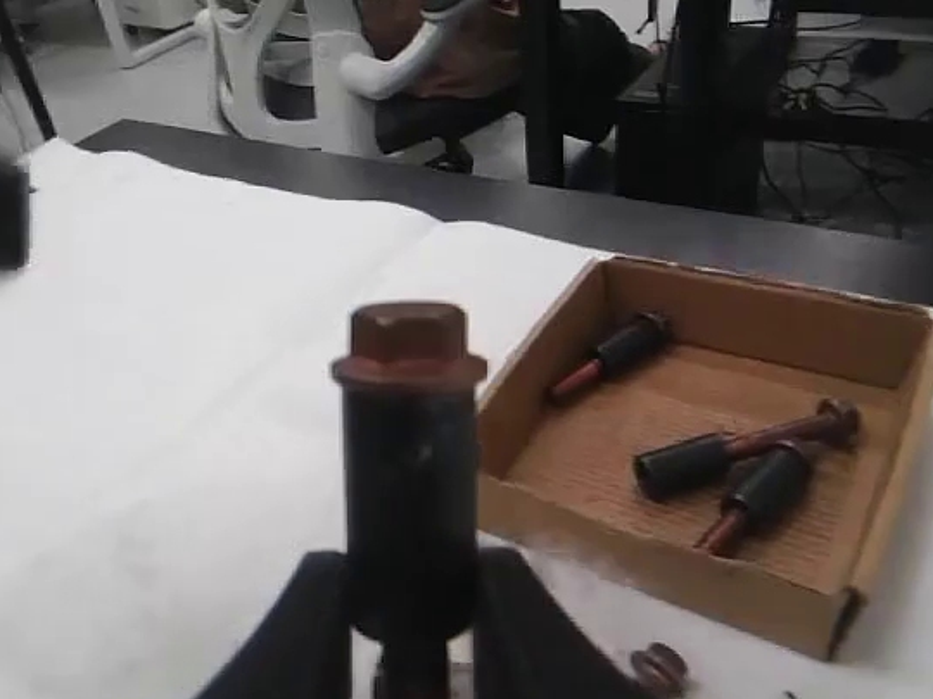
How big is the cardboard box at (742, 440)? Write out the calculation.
True size ≈ 15.5 cm
Opposite edges: (508, 362), (903, 494)
Apparent size = √((903 − 508)² + (494 − 362)²) = 416 px
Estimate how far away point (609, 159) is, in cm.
205.1
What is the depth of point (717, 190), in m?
1.711
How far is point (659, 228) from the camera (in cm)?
52.3
